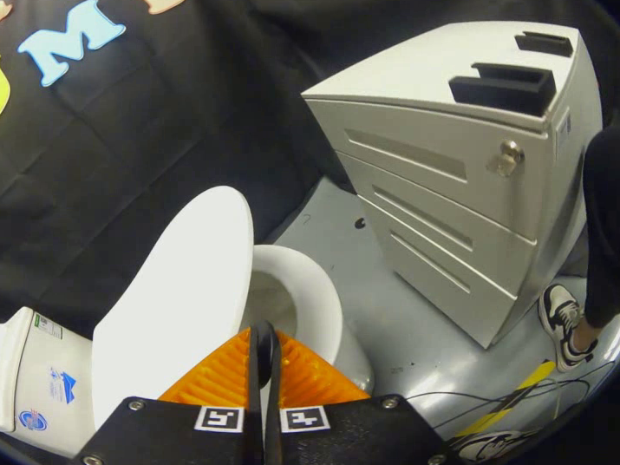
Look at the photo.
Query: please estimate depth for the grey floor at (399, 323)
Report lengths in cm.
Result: Depth: 59.0 cm.
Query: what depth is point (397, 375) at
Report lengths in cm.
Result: Its depth is about 50.3 cm.
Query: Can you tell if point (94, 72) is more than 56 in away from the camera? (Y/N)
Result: N.
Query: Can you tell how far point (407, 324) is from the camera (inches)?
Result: It's 22.8 in away.
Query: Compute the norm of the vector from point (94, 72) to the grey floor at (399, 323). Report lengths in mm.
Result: Estimated: 1255 mm.
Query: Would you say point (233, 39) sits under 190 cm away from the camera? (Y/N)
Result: Y.
